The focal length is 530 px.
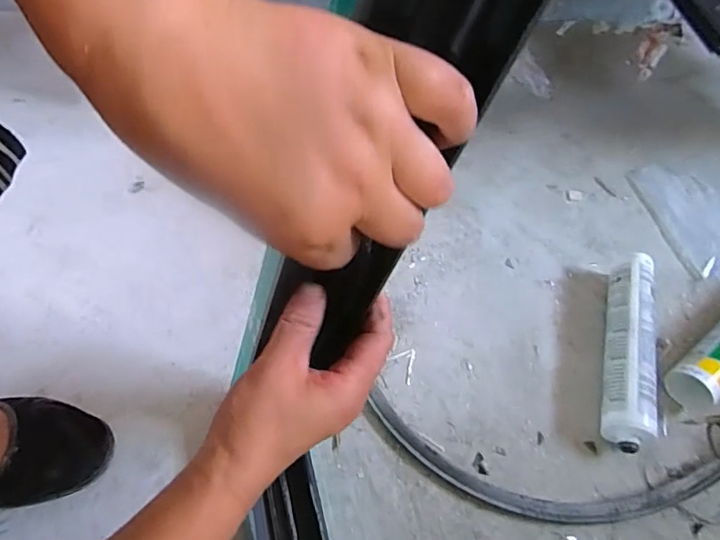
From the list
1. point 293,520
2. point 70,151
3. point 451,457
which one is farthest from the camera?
point 70,151

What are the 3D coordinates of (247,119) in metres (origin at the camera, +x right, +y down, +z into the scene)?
(-0.035, -0.047, 0.164)

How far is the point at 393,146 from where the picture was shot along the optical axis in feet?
0.60

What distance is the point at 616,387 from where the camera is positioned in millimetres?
534

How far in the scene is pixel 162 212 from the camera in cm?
66.0

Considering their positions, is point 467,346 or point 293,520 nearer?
point 293,520

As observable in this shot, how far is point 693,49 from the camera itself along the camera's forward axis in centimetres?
95.5

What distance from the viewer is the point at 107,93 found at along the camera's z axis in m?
0.16

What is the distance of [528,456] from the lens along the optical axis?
0.53 m

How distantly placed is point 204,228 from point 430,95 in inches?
20.53

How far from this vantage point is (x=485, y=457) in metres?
0.52

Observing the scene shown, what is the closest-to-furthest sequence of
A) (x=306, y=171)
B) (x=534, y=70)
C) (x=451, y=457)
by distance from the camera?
(x=306, y=171)
(x=451, y=457)
(x=534, y=70)

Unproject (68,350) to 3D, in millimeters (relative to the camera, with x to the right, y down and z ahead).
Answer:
(-303, 84, 546)

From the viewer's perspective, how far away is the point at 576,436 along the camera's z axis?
54.2 centimetres

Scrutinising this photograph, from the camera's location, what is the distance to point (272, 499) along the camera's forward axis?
1.455 ft

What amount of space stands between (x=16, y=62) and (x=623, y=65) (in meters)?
0.97

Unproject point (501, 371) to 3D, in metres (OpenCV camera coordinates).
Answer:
(0.154, 0.110, 0.573)

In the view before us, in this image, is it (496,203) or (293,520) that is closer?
(293,520)

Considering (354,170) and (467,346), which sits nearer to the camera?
(354,170)

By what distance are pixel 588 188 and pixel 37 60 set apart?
0.83 meters

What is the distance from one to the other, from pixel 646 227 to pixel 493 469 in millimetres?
419

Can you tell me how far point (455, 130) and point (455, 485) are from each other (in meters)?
0.40

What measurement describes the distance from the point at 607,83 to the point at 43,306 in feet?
3.01
